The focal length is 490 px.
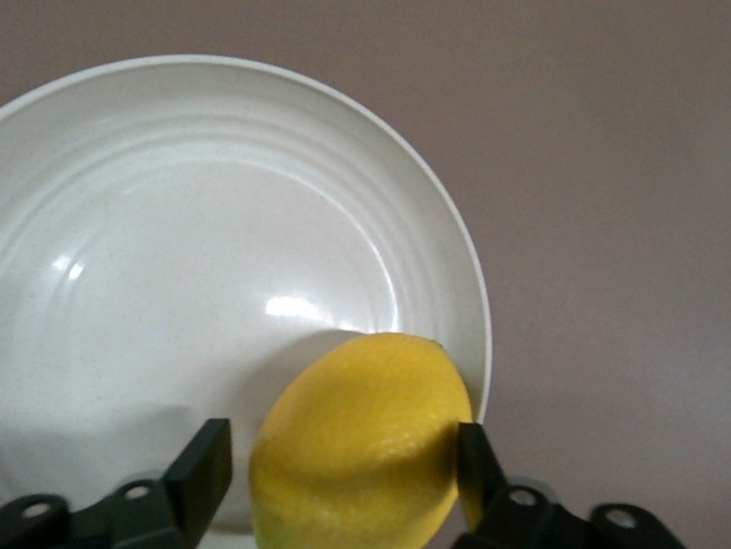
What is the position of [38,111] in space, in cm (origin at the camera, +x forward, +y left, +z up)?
(14.0, 9.4, 4.7)

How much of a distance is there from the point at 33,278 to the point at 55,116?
0.168 ft

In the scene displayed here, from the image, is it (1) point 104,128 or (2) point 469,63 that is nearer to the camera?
(1) point 104,128

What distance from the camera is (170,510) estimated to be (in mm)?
105

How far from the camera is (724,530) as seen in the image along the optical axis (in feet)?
0.858

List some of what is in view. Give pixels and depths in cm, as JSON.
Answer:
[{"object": "lemon", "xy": [363, 446], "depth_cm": 14.1}]

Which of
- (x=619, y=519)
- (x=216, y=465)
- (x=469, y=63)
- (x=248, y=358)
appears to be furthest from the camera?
(x=469, y=63)

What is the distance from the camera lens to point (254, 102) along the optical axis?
17.2 cm

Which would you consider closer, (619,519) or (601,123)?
(619,519)

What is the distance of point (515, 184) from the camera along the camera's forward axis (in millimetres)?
228

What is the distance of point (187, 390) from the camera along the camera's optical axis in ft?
0.560

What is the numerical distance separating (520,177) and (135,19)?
17.4 cm

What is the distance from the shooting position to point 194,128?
170 millimetres

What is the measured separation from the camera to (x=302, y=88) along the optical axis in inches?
6.82

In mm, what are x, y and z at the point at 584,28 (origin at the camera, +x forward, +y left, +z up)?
(254, -117, 131)

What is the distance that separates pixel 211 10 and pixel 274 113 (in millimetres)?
50

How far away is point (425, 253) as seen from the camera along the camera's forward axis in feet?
0.651

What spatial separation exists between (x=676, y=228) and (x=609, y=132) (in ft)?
0.224
